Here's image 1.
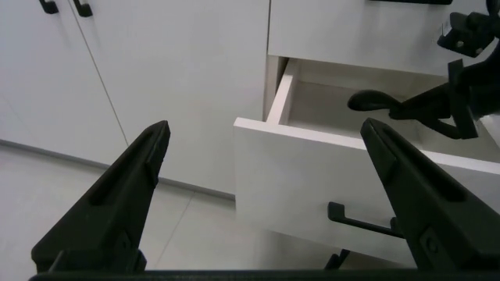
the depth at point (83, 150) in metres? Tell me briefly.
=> It's 0.715 m away.
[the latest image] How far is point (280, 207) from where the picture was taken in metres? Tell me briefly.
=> Estimated at 0.351 m.
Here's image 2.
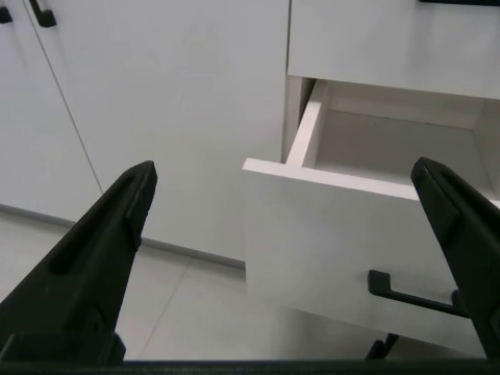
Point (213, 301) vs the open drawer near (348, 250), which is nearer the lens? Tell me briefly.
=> The open drawer near (348, 250), I think.
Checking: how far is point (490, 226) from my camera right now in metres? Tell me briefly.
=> 0.090 m or so.
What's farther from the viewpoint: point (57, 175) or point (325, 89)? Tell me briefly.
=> Point (57, 175) is more distant.
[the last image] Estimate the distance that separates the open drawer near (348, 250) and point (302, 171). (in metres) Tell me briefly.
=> I'd say 0.089 m.
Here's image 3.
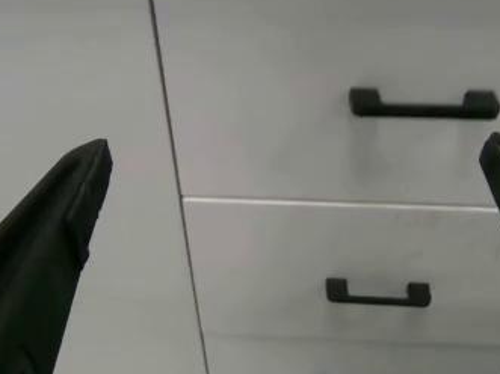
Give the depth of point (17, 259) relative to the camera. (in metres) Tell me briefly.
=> The camera is 0.091 m from point (17, 259).
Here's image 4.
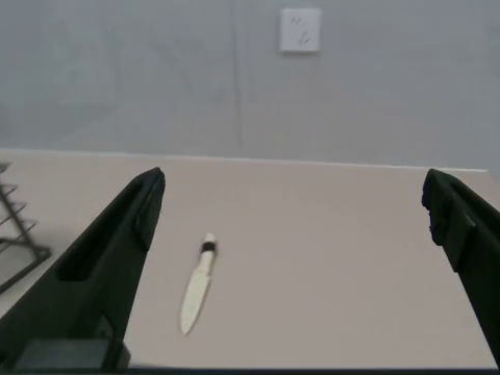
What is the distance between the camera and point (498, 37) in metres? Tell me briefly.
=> About 0.651 m.
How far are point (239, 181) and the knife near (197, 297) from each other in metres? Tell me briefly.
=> Around 0.287 m, point to point.
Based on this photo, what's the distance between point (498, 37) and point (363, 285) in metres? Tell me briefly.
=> About 0.594 m apart.
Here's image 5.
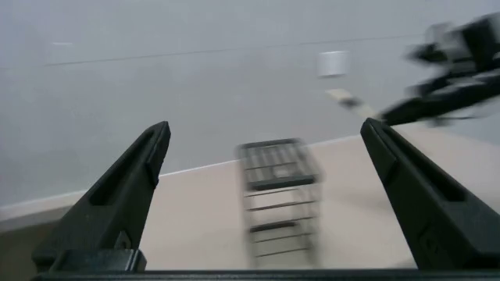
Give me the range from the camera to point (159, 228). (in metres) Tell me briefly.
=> The depth is 0.579 m.
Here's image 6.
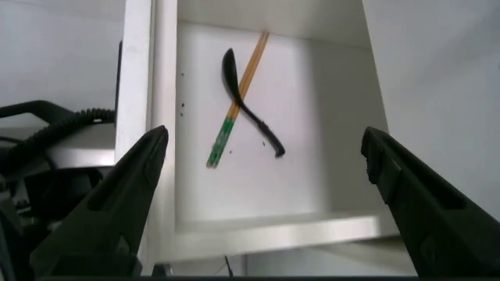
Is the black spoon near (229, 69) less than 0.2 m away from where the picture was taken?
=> no
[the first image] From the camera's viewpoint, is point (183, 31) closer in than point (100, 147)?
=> yes
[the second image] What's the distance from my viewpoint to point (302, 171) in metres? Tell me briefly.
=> I'd estimate 0.277 m.
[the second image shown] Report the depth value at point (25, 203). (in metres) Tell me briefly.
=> Point (25, 203) sits about 0.756 m away.
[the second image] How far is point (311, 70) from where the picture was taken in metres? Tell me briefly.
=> Looks like 0.420 m.
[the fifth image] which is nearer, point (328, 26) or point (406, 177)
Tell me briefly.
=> Point (406, 177) is in front.
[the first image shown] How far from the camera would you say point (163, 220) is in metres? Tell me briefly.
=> Its depth is about 0.721 m.
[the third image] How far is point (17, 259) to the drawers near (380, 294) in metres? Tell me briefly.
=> approx 0.433 m
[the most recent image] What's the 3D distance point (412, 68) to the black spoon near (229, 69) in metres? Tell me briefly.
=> Approximately 0.249 m.
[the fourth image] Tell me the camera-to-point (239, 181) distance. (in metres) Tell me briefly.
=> I'd estimate 0.683 m.
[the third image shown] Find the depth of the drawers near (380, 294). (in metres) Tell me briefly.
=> About 0.479 m.
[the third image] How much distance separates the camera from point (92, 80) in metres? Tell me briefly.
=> 0.340 m from the camera.
